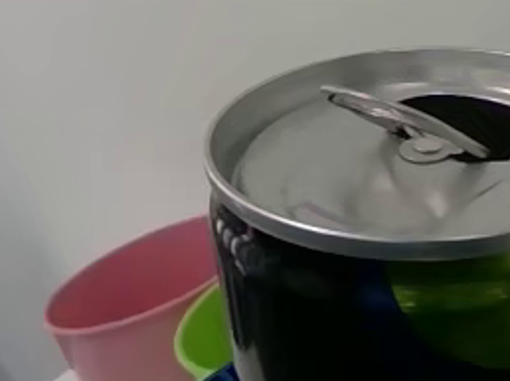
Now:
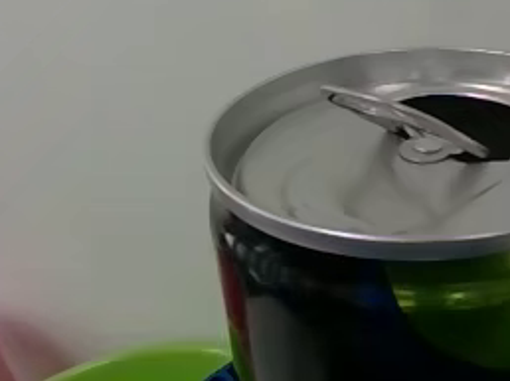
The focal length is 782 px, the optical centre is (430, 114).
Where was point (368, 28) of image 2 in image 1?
[486, 16]
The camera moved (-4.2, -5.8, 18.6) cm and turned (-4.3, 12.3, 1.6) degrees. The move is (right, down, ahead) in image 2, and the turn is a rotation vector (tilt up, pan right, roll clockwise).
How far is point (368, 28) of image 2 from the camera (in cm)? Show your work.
Same point in image 1: (486, 16)
Lens distortion: small
With the camera's turn undone = (486, 16) rotated by (4.3, -12.3, -1.6) degrees = (313, -45)
Disparity in y = -45 - 28 = -73 px
Pixels from centre = -45 - 114 = -159 px
Depth = (focal length × move down - pixels from centre × move ahead) / disparity = (782 × (-5.8) - (-159) × 18.6) / (-73) = (-4535.6 - (-2957.4)) / (-73) = -1578.2 / (-73) = 21.6 cm
